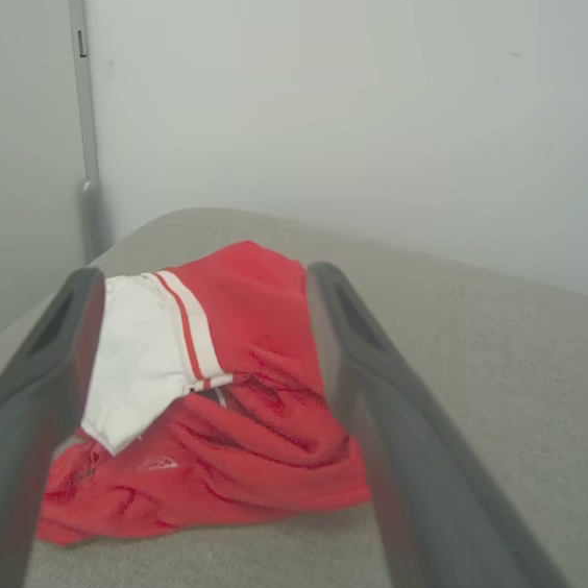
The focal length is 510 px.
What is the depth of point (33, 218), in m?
0.751
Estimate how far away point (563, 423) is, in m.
0.300
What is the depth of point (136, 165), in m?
0.815
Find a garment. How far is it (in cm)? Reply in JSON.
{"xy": [244, 456], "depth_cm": 23.3}
